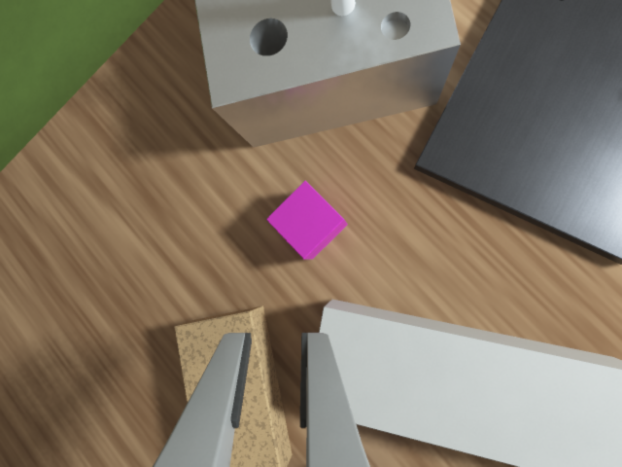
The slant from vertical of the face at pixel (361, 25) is 90°.
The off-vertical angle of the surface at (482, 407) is 90°.
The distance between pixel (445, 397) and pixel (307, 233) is 10 cm.
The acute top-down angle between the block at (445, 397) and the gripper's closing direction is 10°.
